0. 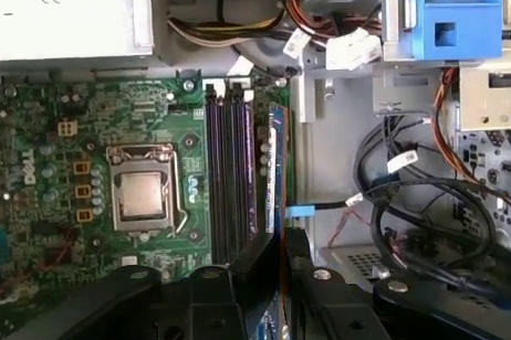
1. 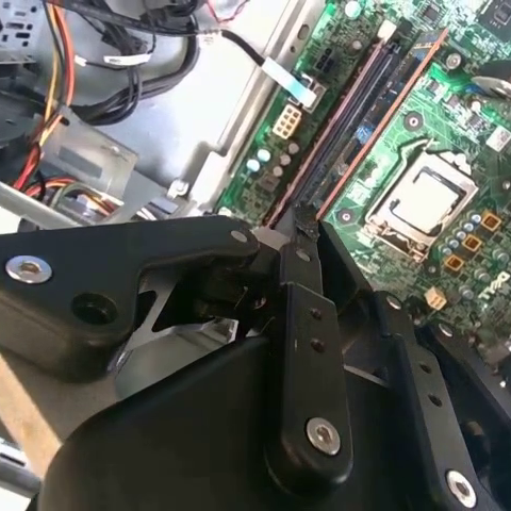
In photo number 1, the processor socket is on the right.
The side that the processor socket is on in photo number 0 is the left.
